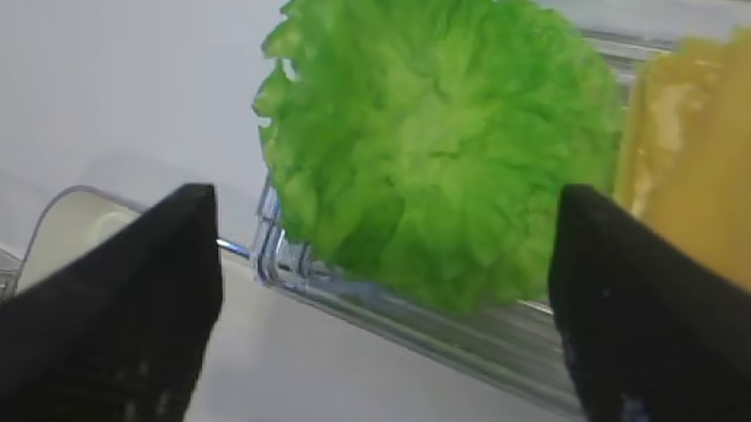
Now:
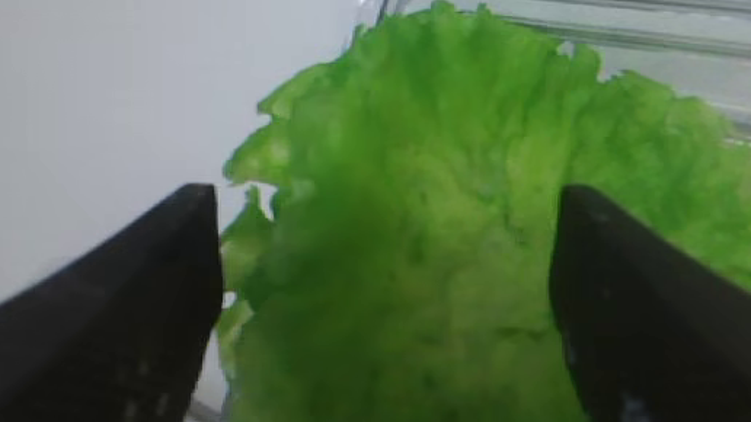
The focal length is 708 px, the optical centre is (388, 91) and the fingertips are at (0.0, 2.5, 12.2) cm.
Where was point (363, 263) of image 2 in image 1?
[347, 104]
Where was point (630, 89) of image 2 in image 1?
[513, 5]
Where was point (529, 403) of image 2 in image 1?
[448, 193]
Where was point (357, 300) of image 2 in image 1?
[342, 126]
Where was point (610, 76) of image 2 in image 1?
out of view
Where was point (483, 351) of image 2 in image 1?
[421, 164]
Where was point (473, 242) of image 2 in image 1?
[415, 100]
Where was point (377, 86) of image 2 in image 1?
out of view
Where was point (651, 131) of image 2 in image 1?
[524, 30]
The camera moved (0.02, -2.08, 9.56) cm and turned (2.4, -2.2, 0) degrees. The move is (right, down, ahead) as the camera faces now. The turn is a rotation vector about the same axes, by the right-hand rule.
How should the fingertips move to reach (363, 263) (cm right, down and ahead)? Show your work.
Same point in image 1: (347, 104)
Lens distortion: small
Without the rotation = (347, 104) rotated by (-2.4, 2.2, 0) degrees = (374, 134)
Parallax in y = 134 - 263 = -129 px
Pixels from centre = 134 - 91 = 43 px
Depth = (focal length · move down - pixels from centre · move ahead) / parallax = (708 · (-2.08) - 43 · 9.56) / (-129) = (-1472.64 - 411.08) / (-129) = -1883.72 / (-129) = 14.6 cm
Right of the camera = (x - centre x) · depth / focal length = (363 - 388) · 14.6 / 708 = -0.5 cm
Down from the camera = (y - centre y) · depth / focal length = (263 - 91) · 14.6 / 708 = 3.5 cm
Offset = (right, down, depth) - fingertips = (-0.5, 3.5, 14.6) - (0.0, 2.5, 12.2) = (-0.5, 1.0, 2.4) cm
If I closed now, would that point be between the fingertips? no
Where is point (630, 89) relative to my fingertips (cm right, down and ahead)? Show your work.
Same point in image 1: (513, 5)
Lens distortion: small
Without the rotation = (513, 5) rotated by (-2.4, 2.2, 0) degrees = (541, 34)
Parallax in x = 541 - 630 = -89 px
Pixels from centre = 541 - 388 = 153 px
Depth = (focal length · move right - pixels from centre · move ahead) / parallax = (708 · 0.02 - 153 · 9.56) / (-89) = (14.16 - 1462.68) / (-89) = -1448.52 / (-89) = 16.3 cm
Right of the camera = (x - centre x) · depth / focal length = (630 - 388) · 16.3 / 708 = 5.6 cm
Down from the camera = (y - centre y) · depth / focal length = (89 - 91) · 16.3 / 708 = 0.0 cm
Offset = (right, down, depth) - fingertips = (5.6, 0.0, 16.3) - (0.0, 2.5, 12.2) = (5.6, -2.5, 4.1) cm
If I closed now, would that point be between the fingertips? no
